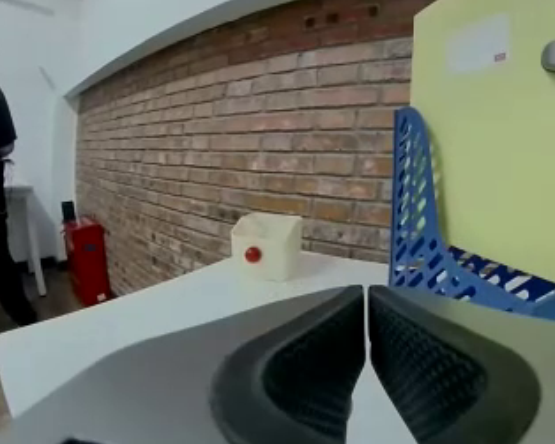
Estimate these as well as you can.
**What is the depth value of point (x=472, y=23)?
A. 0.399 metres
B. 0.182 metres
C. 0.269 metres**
B

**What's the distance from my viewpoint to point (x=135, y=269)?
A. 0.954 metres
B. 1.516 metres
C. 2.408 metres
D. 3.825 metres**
B

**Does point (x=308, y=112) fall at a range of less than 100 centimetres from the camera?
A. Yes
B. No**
A

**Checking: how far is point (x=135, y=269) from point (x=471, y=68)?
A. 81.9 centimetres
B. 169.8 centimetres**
B

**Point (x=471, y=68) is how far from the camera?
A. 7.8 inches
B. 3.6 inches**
A

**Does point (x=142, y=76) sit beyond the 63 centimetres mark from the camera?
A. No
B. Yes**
B

